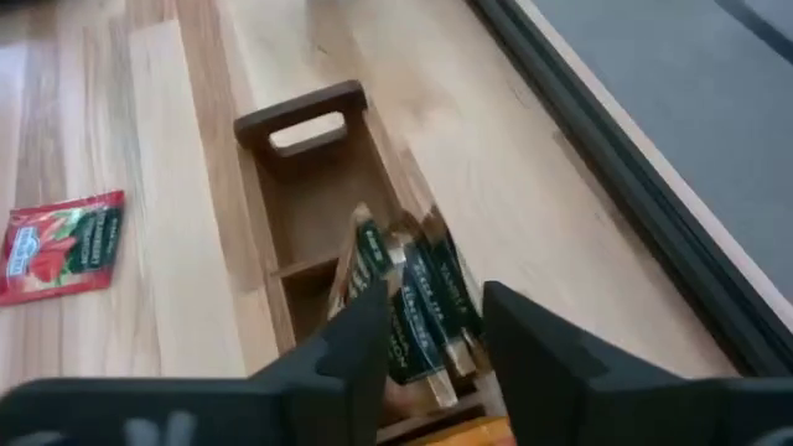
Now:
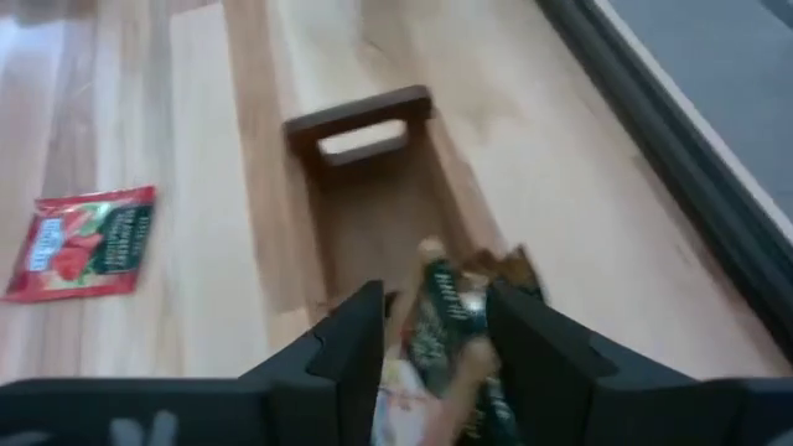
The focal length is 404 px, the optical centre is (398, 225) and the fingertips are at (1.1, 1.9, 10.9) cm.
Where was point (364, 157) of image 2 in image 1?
[311, 148]
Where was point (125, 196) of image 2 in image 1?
[96, 201]
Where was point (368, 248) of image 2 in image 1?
[319, 228]
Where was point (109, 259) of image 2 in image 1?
[85, 259]
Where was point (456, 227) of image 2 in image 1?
[394, 204]
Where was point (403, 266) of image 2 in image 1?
[344, 235]
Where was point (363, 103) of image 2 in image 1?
[304, 98]
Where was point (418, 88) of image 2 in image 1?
[351, 82]
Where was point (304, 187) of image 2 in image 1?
[256, 177]
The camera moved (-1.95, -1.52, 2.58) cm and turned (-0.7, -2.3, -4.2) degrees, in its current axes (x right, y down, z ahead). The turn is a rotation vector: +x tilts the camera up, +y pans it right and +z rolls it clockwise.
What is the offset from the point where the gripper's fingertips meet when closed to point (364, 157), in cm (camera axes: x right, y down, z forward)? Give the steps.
In image 1: (311, 148)
Lens distortion: small
Without the rotation = (311, 148) rotated by (0.7, 2.3, 4.2) degrees = (334, 138)
Disparity in x = 334 − 364 = -30 px
Pixels from centre = 334 − 398 = -64 px
Depth = (focal length × move right − pixels from centre × move ahead) / disparity = (404 × (-1.95) − (-64) × 2.58) / (-30) = (-787.8 − (-165.12)) / (-30) = -622.68 / (-30) = 20.8 cm
Right of the camera = (x − centre x) × depth / focal length = (364 − 398) × 20.8 / 404 = -1.8 cm
Down from the camera = (y − centre y) × depth / focal length = (157 − 225) × 20.8 / 404 = -3.5 cm
From the fingertips = (right, down, depth) − fingertips = (-1.8, -3.5, 20.8) − (1.1, 1.9, 10.9) = (-2.9, -5.4, 9.9) cm
Is that point where the fingertips would close? no
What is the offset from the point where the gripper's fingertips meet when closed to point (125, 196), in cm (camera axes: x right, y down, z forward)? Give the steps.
In image 1: (96, 201)
Lens distortion: small
Without the rotation = (96, 201) rotated by (0.7, 2.3, 4.2) degrees = (123, 176)
Disparity in y = 176 − 196 = -20 px
Pixels from centre = 176 − 225 = -49 px
Depth = (focal length × move down − pixels from centre × move ahead) / disparity = (404 × (-1.52) − (-49) × 2.58) / (-20) = (-614.08 − (-126.42)) / (-20) = -487.66 / (-20) = 24.4 cm
Right of the camera ≈ -16.7 cm
Down from the camera ≈ -1.8 cm
From the fingertips = (right, down, depth) − fingertips = (-16.7, -1.8, 24.4) − (1.1, 1.9, 10.9) = (-17.8, -3.7, 13.5) cm
Is that point where the fingertips would close? no
